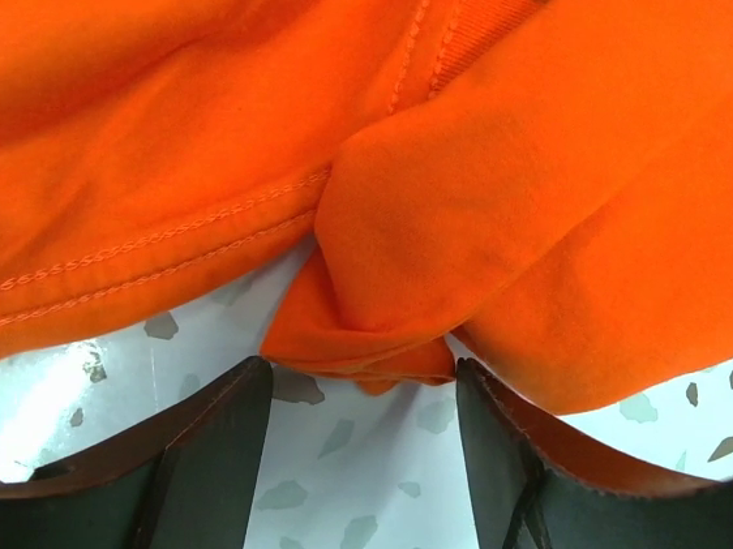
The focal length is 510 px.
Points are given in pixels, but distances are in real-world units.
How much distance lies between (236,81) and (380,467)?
12.2cm

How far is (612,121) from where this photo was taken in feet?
0.351

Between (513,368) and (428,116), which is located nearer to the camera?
(428,116)

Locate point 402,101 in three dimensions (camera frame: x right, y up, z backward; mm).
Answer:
(9, 42, -122)

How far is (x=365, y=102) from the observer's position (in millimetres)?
125

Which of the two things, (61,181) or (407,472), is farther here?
(407,472)

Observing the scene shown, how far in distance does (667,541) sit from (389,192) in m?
0.084

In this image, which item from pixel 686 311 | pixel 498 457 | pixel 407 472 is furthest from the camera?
pixel 407 472

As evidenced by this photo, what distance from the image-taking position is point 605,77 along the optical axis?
10.6 cm

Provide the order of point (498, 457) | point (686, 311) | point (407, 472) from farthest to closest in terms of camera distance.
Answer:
point (407, 472) > point (686, 311) > point (498, 457)

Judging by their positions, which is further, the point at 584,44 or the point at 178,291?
the point at 178,291

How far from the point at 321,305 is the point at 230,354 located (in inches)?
1.51

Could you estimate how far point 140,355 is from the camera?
0.475 feet

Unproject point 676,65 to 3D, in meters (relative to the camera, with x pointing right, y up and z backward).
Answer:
(0.066, 0.044, -0.105)

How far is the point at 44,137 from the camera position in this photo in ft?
0.387

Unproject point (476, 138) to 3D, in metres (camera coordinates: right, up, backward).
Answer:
(0.024, 0.029, -0.108)

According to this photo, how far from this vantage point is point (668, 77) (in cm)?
10.5

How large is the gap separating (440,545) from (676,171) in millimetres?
138

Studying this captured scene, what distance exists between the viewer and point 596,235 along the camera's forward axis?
11.7 cm

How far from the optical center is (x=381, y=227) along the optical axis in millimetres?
115

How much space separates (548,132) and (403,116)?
0.031 metres

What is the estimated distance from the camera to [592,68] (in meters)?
0.106

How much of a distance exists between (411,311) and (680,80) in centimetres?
7.6
